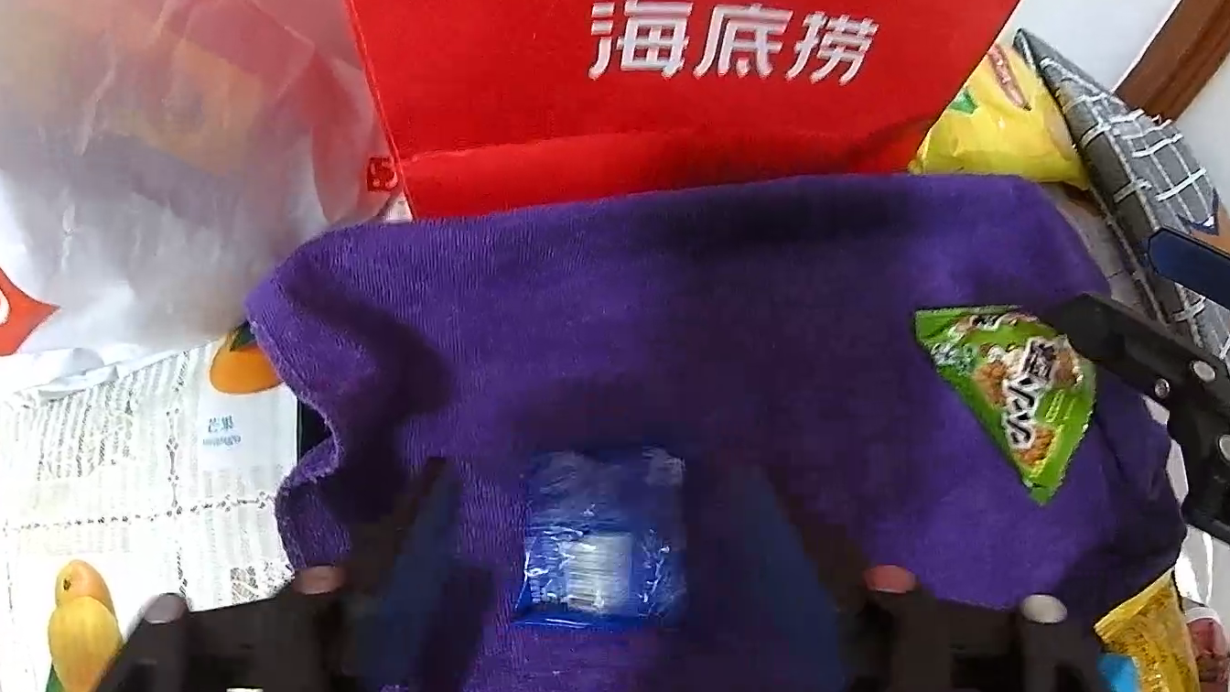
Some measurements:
1. Say right or left: which way should the green packet at <1017, 373> move to be centred horizontally in this photo?
left
2. Does the small blue snack packet at <605, 521> measure more than 5.9 centimetres in width? Reply YES or NO.
NO.
3. The green packet at <1017, 373> is the target. Which way does the small blue snack packet at <605, 521> have to move in the image to reach it, right or left?
right
4. To get the small blue snack packet at <605, 521> to the purple towel at <722, 327>, which way does it have to go in the frame: down or up?
up
5. Does the small blue snack packet at <605, 521> need to move down or up in the image so that it reaches the green packet at <1017, 373>?
up
6. Which direction, right or left, would a robot push the green packet at <1017, 373> to get it to the purple towel at <722, 327>?
left
